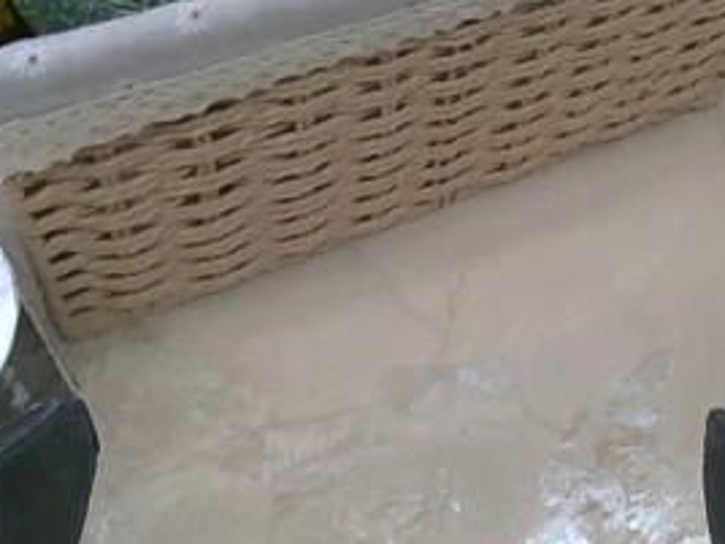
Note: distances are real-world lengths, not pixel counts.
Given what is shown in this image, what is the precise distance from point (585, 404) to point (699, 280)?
8.8 cm

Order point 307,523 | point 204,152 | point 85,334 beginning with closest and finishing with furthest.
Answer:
point 204,152, point 307,523, point 85,334

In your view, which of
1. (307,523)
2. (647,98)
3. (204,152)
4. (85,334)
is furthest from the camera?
(647,98)

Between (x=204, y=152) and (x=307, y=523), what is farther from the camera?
(x=307, y=523)

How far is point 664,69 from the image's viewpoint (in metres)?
0.485

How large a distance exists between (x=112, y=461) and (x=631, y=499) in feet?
0.696

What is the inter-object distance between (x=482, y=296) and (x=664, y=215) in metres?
0.103

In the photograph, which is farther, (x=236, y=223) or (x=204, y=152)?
(x=236, y=223)

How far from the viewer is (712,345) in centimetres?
46.9

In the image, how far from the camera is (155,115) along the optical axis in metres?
0.341

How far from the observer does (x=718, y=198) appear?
0.509m

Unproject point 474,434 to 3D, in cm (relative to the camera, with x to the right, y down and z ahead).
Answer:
(4.8, 6.8, 44.3)

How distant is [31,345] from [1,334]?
0.94 inches

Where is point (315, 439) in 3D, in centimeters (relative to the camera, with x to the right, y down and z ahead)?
(-1.9, 6.9, 43.9)

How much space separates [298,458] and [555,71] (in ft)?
0.632

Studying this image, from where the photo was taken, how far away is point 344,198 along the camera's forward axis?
450 millimetres

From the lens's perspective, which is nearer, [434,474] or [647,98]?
[434,474]

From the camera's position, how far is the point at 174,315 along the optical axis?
1.523 feet

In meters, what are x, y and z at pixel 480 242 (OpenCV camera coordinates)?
(0.055, -0.014, 0.490)

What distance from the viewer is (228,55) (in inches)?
12.97

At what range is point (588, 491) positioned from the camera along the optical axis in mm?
433

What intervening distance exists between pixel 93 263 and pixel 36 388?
2.21 inches

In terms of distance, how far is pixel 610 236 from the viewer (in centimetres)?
49.5
